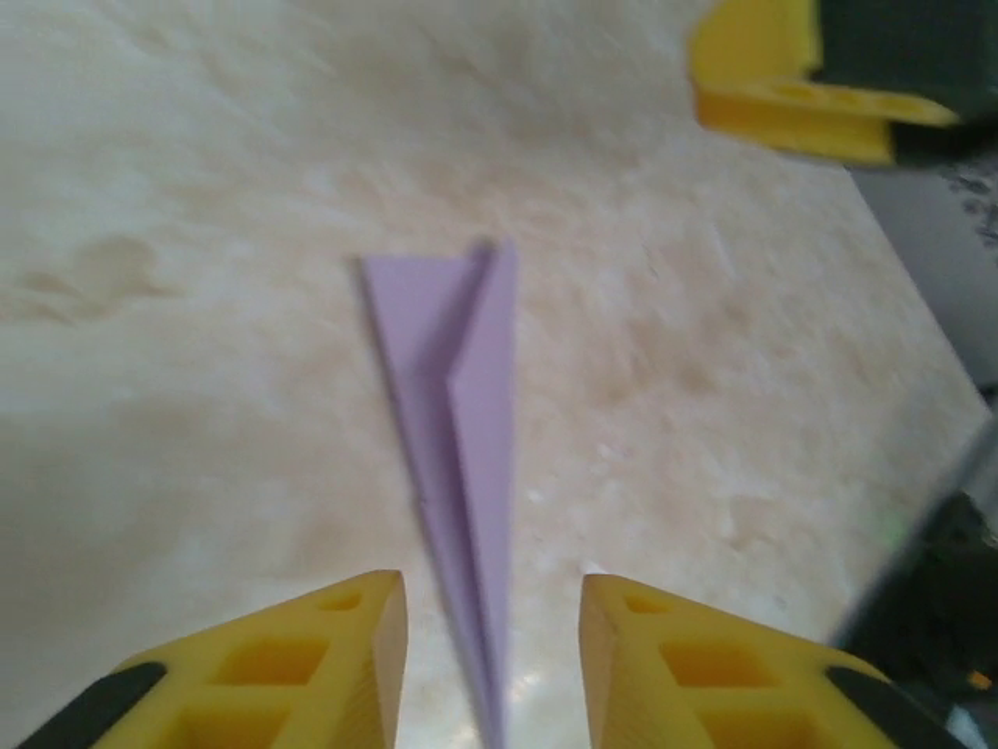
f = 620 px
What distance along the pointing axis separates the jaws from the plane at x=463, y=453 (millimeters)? 130
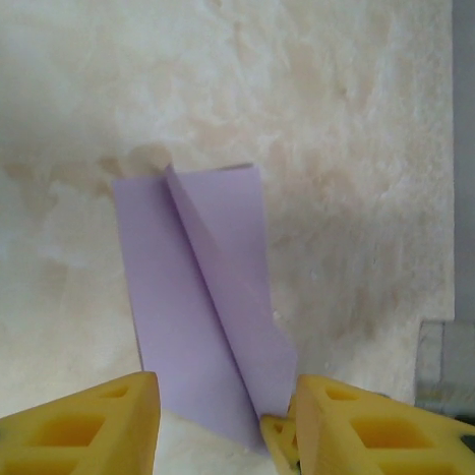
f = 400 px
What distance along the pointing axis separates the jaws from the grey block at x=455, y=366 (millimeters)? 45
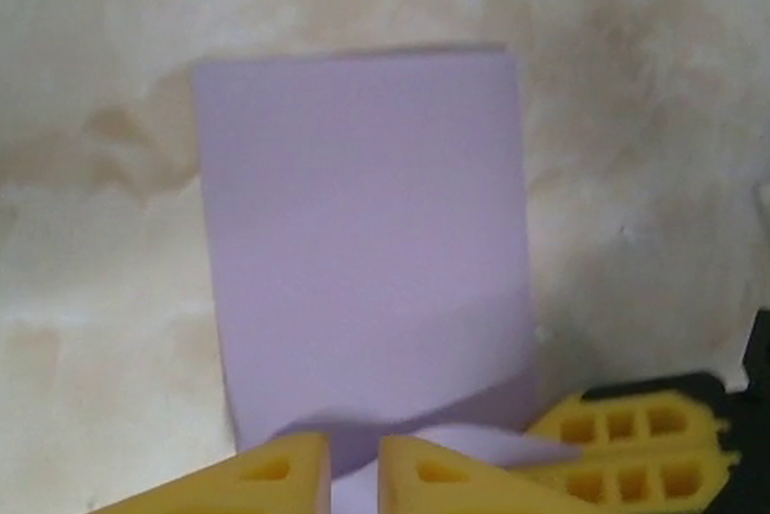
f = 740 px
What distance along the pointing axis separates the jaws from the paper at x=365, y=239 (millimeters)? 99
